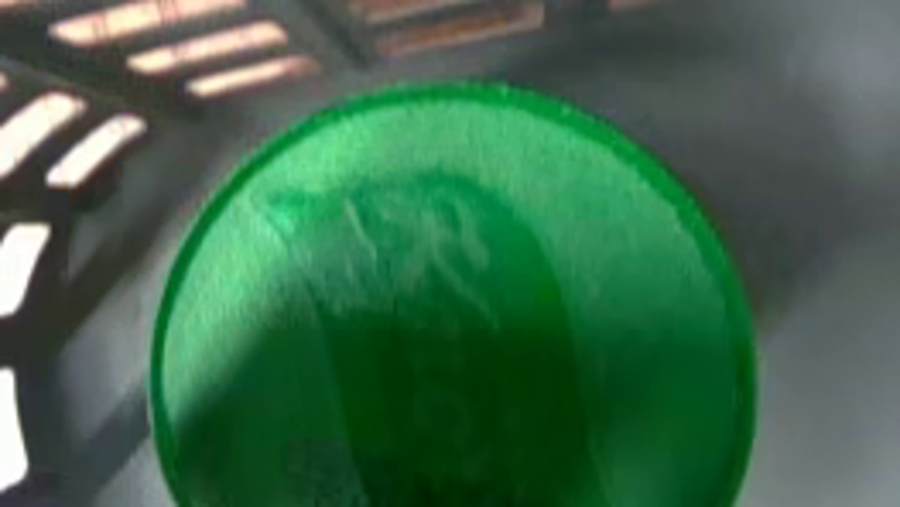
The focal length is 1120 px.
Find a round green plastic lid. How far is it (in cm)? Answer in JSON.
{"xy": [453, 334], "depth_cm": 12.1}
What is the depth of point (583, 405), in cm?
12.0
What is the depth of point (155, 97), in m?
0.178
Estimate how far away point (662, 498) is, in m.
0.120
